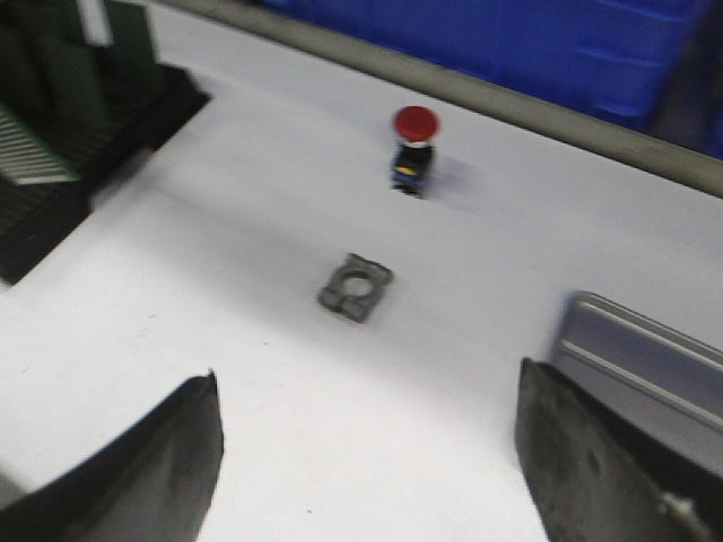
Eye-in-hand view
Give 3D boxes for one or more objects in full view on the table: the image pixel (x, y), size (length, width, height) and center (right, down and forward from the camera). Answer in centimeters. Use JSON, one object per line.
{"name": "black bottle with red cap", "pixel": [416, 127], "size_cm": [3.5, 3.3, 7.5], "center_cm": [4.4, -9.8, 47.6]}

